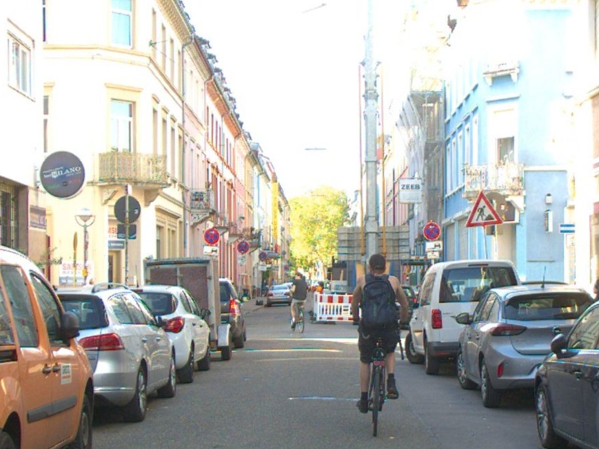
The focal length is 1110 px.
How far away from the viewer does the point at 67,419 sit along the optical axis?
8635 mm

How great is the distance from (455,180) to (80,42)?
17782 mm

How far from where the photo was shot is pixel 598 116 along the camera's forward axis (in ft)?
75.9

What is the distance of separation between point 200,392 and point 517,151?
25.1 meters

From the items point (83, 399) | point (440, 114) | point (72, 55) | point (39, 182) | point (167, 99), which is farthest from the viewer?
point (440, 114)

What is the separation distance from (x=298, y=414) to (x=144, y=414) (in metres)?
1.80

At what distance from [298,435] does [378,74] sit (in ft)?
124

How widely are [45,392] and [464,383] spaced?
947cm

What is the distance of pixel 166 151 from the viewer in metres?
44.8

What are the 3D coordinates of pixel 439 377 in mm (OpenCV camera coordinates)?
(2309, 2401, 18180)

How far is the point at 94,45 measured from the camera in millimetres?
39031

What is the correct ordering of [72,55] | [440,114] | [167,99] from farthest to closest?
[440,114]
[167,99]
[72,55]

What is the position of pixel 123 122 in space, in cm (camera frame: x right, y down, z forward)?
(-619, -340, 3985)

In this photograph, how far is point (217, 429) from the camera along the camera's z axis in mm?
11798

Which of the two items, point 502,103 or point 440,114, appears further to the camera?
point 440,114

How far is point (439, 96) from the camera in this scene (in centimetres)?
5062

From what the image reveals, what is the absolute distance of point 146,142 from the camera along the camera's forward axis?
40.2 metres

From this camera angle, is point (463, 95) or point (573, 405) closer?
point (573, 405)

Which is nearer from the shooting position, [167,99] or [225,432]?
[225,432]

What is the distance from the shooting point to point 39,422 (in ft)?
24.9

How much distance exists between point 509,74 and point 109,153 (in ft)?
46.4

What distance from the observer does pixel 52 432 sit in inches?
318

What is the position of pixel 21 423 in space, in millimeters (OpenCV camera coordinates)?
(-1787, 1227, 7195)
